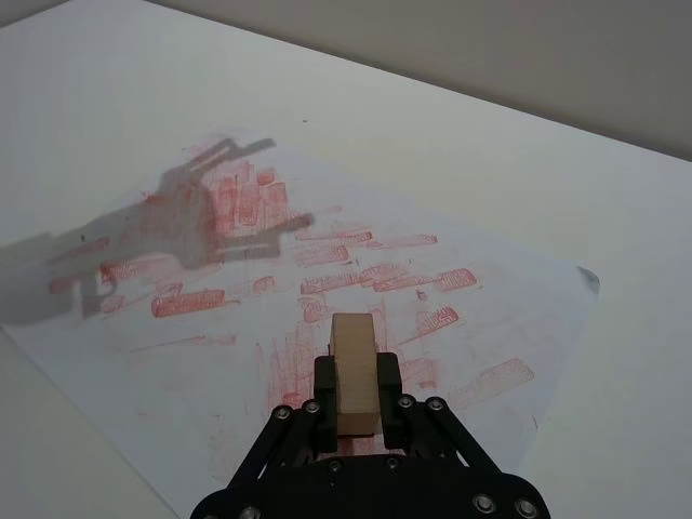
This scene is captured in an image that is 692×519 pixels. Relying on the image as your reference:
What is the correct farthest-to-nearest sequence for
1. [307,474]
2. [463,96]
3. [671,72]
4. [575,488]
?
1. [463,96]
2. [671,72]
3. [575,488]
4. [307,474]

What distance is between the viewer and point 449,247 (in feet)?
0.838

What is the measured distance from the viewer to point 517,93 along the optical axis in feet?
1.097

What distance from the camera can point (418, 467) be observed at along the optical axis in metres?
0.109

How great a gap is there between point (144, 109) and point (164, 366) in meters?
0.257

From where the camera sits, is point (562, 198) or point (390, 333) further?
point (562, 198)

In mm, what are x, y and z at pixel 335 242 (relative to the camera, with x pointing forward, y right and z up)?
(264, -5, 10)

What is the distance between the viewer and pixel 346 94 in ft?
1.168

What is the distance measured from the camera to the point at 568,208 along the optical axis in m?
0.264

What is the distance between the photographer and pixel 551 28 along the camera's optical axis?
29.0cm

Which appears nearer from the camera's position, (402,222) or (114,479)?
(114,479)

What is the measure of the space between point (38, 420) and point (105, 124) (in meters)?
0.257

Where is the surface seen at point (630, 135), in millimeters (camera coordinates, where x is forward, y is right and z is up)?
(303, 206, 89)

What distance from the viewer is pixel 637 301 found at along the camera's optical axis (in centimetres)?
22.4

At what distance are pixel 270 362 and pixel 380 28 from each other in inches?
11.76

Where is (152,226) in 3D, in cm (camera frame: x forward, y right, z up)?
(28.5, -12.9, 2.2)

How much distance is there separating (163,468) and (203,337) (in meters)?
0.066

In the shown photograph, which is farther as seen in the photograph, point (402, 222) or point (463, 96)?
point (463, 96)

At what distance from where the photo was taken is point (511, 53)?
0.318 metres

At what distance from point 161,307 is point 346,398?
0.460ft

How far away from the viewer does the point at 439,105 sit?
0.336 meters

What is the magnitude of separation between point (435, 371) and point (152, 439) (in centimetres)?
13.9

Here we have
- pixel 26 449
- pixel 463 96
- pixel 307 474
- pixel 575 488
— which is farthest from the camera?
pixel 463 96
